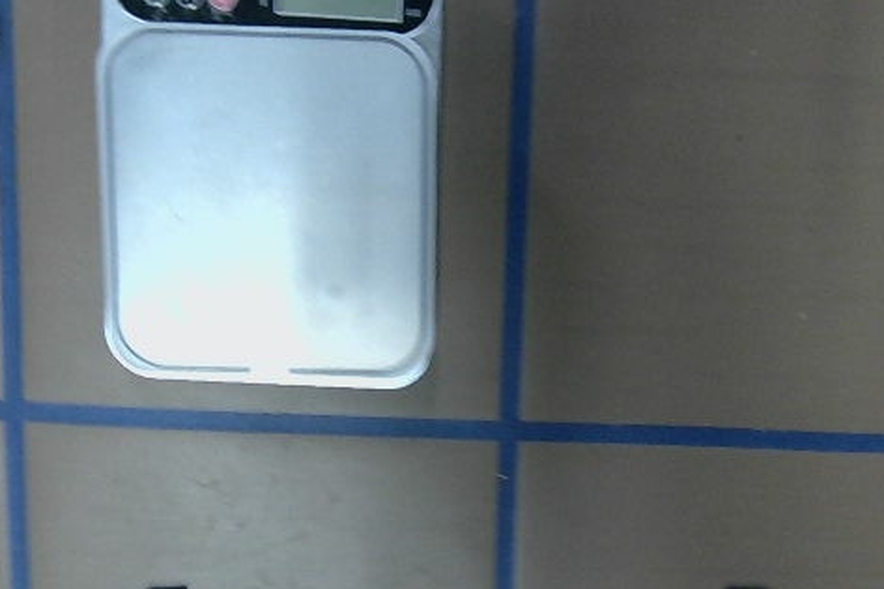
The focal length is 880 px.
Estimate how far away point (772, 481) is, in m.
0.44
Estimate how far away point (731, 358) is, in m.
0.43
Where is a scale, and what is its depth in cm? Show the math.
Position in the image: (275, 30)
Endpoints: (101, 138), (436, 147)
Size in pixels = √((436 − 101)² + (147 − 138)²) = 335 px
Real size ≈ 14.4 cm
Distance = focal length × real size ÷ size in pixels = 880 × 14.4 ÷ 335 = 37.8 cm
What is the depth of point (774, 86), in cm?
41.3
